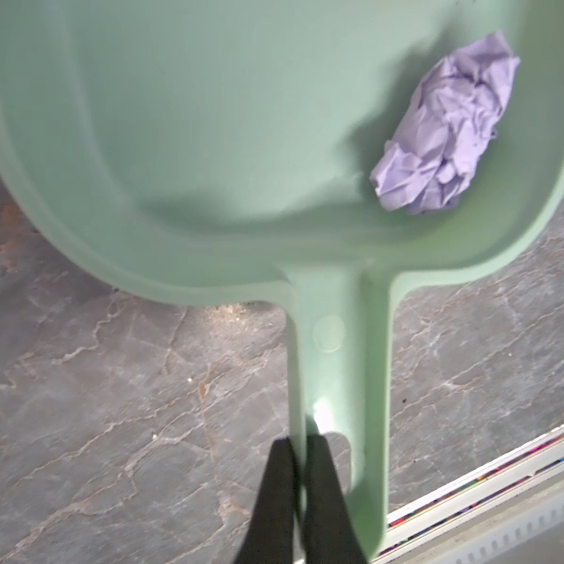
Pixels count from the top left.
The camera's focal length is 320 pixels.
### Which way along the image's horizontal axis does the pale lavender wad need to go to meet the mint-green plastic dustpan? Choose left or right.
A. left
B. right
A. left

### Would you say the pale lavender wad is wider than 52 mm?
A. Yes
B. No
B. No

